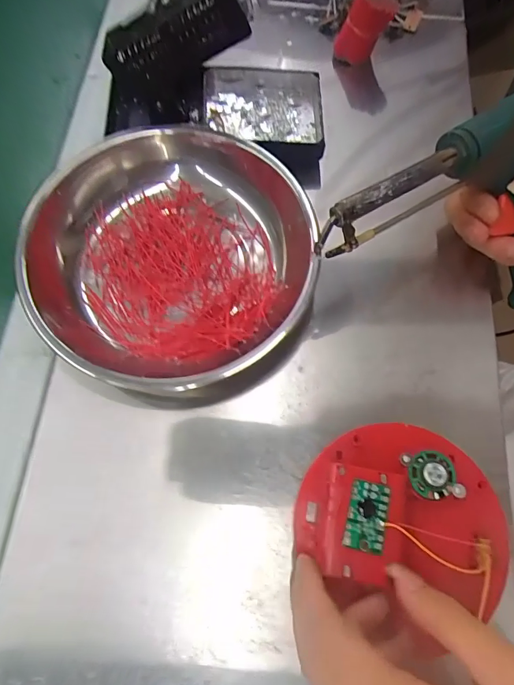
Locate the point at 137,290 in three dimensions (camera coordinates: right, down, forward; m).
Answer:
(-0.084, -0.036, 0.294)

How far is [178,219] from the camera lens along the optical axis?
12.30 inches

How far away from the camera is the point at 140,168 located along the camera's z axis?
294 mm

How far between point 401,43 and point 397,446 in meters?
0.37

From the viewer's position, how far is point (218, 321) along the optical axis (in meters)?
0.29

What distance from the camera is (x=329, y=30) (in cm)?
39.2

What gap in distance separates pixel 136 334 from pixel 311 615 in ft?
0.65

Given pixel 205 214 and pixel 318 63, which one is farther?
pixel 318 63

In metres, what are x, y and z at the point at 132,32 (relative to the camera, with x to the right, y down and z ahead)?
(-0.081, -0.202, 0.273)

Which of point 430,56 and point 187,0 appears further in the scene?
point 430,56

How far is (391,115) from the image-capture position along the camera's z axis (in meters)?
0.46

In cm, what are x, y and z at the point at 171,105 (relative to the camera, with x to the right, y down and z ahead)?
(-6.3, -17.7, 31.2)

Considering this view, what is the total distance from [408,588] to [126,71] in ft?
1.16

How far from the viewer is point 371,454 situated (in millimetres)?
262

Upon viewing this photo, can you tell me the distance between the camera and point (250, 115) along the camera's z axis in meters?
0.34

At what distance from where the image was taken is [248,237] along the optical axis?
0.32 metres

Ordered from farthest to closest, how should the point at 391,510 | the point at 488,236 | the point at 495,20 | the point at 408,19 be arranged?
the point at 495,20 → the point at 408,19 → the point at 488,236 → the point at 391,510

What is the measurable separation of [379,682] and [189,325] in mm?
211

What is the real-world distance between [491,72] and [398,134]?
0.56m

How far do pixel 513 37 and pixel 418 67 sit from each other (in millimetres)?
578

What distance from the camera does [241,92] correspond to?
1.144 ft

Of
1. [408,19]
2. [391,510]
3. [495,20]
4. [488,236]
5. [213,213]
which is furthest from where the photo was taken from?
[495,20]

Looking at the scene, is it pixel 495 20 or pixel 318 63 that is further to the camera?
pixel 495 20
